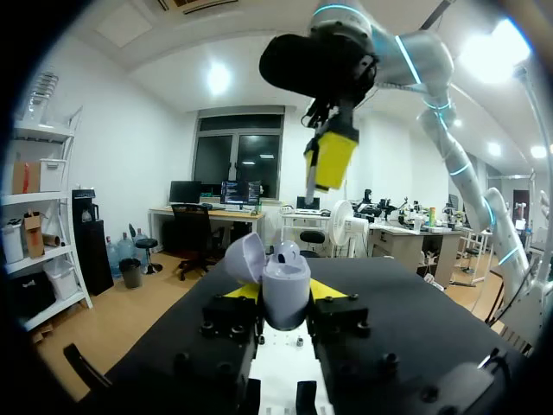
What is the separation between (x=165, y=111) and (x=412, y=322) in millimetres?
3469

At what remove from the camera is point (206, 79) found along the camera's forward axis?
5.917 feet

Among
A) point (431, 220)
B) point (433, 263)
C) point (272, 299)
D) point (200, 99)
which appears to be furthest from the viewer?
point (200, 99)

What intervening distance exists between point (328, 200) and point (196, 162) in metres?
2.511

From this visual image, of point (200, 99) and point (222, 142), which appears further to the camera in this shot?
point (222, 142)

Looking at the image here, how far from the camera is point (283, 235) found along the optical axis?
2.527 meters

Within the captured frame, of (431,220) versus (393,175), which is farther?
(393,175)

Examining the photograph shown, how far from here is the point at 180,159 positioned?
111.72 inches

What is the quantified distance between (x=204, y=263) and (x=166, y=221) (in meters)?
1.183

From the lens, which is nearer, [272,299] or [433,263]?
[272,299]

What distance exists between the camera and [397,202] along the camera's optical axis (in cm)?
258.1

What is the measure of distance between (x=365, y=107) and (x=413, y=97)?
0.847 metres

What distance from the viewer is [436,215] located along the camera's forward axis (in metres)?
2.508

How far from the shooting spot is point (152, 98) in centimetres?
177.4

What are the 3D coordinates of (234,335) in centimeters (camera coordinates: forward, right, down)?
(6.3, -2.2, 5.3)

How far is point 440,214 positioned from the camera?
2.494 meters

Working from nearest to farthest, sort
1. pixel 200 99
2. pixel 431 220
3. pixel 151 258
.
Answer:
pixel 431 220
pixel 151 258
pixel 200 99

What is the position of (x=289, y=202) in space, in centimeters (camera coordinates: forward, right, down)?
(287.7, 8.1, -13.8)

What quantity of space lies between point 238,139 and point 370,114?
2.338 metres

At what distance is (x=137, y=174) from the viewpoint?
1859 mm

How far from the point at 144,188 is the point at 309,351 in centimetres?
280.1

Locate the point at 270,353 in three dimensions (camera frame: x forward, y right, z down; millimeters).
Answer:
(206, -20, 207)

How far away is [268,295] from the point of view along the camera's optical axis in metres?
0.088
